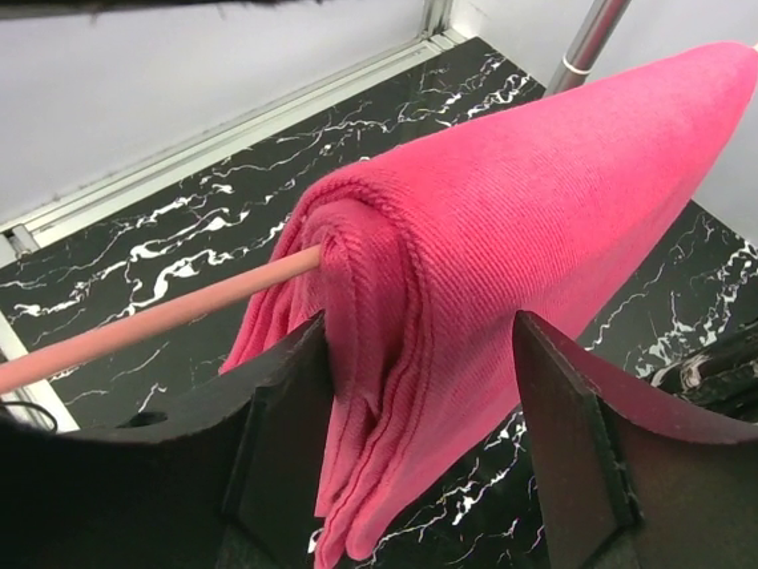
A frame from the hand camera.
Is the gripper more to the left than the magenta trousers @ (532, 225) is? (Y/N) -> Y.
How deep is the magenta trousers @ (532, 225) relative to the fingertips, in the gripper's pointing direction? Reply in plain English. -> Ignoring sideways offset, the magenta trousers @ (532, 225) is ahead of the fingertips along the tool axis by 0.7 inches.
